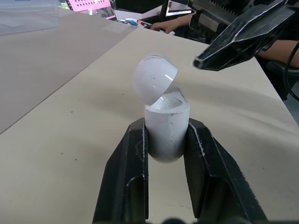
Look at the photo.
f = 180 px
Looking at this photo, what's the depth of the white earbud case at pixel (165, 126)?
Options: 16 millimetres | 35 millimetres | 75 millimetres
75 millimetres
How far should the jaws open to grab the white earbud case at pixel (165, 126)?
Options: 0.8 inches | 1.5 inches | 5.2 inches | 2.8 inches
0.8 inches
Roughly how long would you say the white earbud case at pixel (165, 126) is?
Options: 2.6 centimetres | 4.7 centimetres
4.7 centimetres
